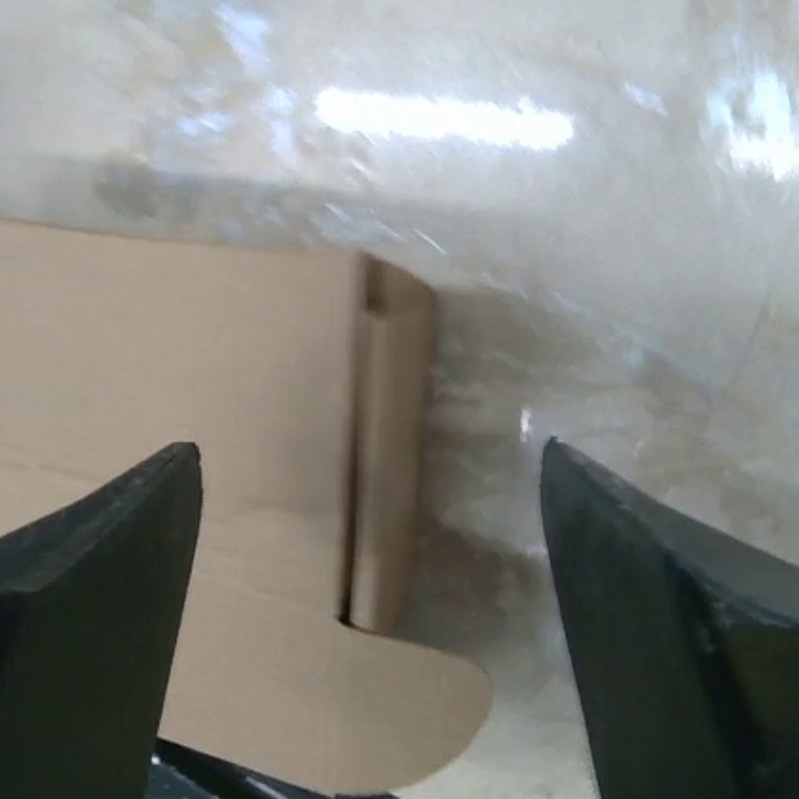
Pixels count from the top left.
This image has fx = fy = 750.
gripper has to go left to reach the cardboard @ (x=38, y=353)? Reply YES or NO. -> YES
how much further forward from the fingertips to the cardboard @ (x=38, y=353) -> 55 millimeters
